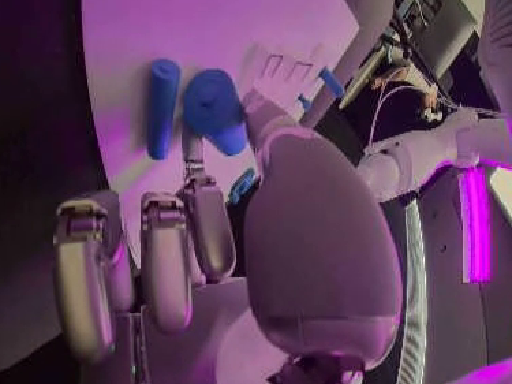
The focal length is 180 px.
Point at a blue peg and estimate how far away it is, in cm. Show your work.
Location: (163, 105)
Edges: (155, 159), (166, 60)
Size in the image = √((166 − 155)² + (159 − 60)²) = 100 px
Actual size ≈ 4.8 cm
Distance from the camera = focal length × actual size / size in the image = 180 × 4.8 / 100 = 8.6 cm
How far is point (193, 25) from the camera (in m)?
0.08
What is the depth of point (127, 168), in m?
0.11
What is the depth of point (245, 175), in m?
0.36
